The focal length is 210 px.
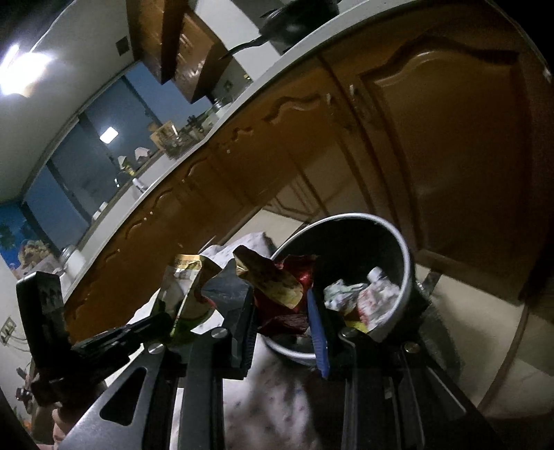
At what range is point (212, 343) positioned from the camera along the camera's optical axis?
0.071m

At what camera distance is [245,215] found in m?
1.792

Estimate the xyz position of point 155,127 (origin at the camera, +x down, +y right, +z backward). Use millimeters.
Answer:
(-1064, -1225, -1597)

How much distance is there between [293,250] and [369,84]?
1.163ft

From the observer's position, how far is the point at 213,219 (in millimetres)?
1666

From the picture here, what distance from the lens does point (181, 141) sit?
5.458 ft

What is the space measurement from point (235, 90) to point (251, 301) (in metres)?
2.018

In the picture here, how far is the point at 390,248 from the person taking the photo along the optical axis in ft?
0.817

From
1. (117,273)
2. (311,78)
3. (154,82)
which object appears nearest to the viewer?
(311,78)

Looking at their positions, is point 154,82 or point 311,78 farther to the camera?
point 154,82

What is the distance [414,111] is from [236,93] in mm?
1812

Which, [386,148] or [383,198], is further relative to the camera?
[383,198]

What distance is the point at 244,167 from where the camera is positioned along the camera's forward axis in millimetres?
1282

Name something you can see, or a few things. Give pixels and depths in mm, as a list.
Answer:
- red snack bag (277, 294): 119 mm
- bin (398, 239): 208 mm

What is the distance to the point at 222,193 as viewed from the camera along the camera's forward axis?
1.644 meters

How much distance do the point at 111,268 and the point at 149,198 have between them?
68.2cm

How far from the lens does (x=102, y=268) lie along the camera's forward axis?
4.251 feet

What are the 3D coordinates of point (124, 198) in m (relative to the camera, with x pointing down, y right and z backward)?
(-0.397, -1.586, -1.693)
